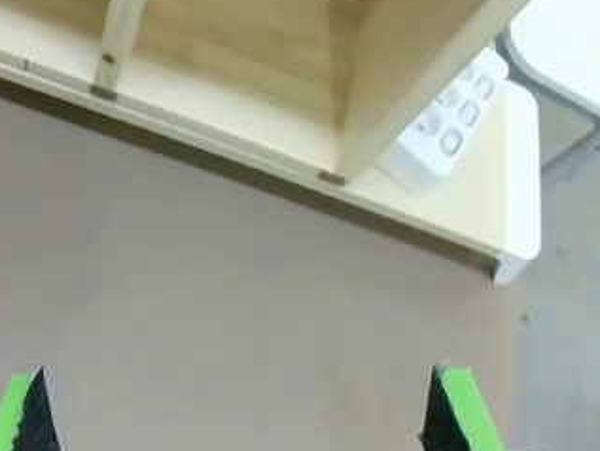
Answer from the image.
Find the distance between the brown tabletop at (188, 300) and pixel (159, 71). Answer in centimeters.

17.8 cm or so.

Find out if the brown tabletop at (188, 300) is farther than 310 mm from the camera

yes

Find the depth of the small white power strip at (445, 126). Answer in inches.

22.5 in, roughly.

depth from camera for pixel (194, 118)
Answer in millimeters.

Pixel (194, 118) sits about 508 mm away.

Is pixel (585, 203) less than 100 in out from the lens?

yes

